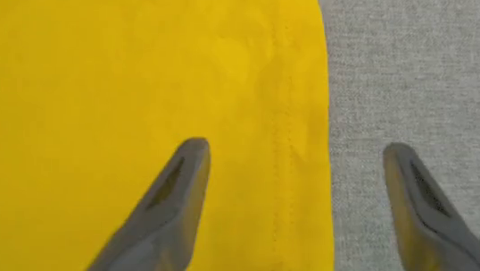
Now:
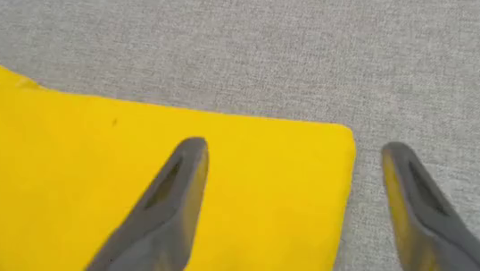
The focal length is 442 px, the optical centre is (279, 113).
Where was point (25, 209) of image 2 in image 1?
out of view
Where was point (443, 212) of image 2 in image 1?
on the gripper
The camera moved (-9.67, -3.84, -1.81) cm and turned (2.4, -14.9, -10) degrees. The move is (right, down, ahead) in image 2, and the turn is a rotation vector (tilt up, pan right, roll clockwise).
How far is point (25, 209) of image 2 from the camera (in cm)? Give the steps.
In image 1: out of view, so can't triangulate
Estimated depth ≈ 17.3 cm
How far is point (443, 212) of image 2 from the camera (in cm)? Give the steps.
In image 1: it moves with the camera, so can't triangulate
Estimated depth ≈ 8.6 cm
